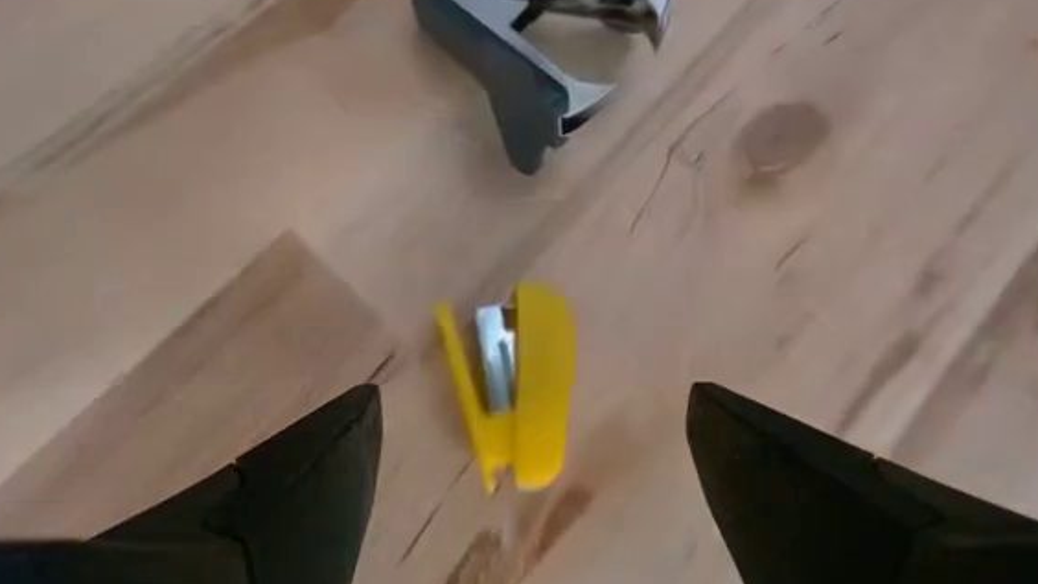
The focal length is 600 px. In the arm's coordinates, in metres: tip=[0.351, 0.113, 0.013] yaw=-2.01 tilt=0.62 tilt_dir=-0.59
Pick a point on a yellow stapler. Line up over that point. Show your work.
Yellow stapler: at (514, 387)
Where the gripper would land: (541, 408)
Error right in the picture: about -0.004 m
Error up in the picture: about 0.005 m
Picture right, in the arm's axes = (cos(yaw), sin(yaw)) = (cos(-2.01), sin(-2.01)) = (-0.425, -0.905)
Picture up, in the arm's axes = (-sin(yaw), cos(yaw)) = (0.905, -0.425)
Move = error right * picture right + error up * picture up = -0.004 * (-0.425, -0.905) + 0.005 * (0.905, -0.425) = (0.006, 0.001) m
Goal = tip + move = (0.351, 0.113) + (0.006, 0.001) = (0.357, 0.114) m
Length of the move = sqrt(0.006^2 + 0.001^2) = 0.006 m
Lined up to begin with (within 0.02 m)? 0.006 < 0.02, so yes
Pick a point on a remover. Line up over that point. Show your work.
Remover: at (516, 91)
Where the gripper would land: (541, 408)
Error right in the picture: about -0.005 m
Error up in the picture: about 0.065 m
Picture right, in the arm's axes = (cos(yaw), sin(yaw)) = (cos(-2.01), sin(-2.01)) = (-0.425, -0.905)
Picture up, in the arm's axes = (-sin(yaw), cos(yaw)) = (0.905, -0.425)
Move = error right * picture right + error up * picture up = -0.005 * (-0.425, -0.905) + 0.065 * (0.905, -0.425) = (0.061, -0.023) m
Goal = tip + move = (0.351, 0.113) + (0.061, -0.023) = (0.412, 0.090) m
Length of the move = sqrt(0.061^2 + (-0.023)^2) = 0.065 m
Lined up to begin with (within 0.02 m)? 0.065 >= 0.02, so no
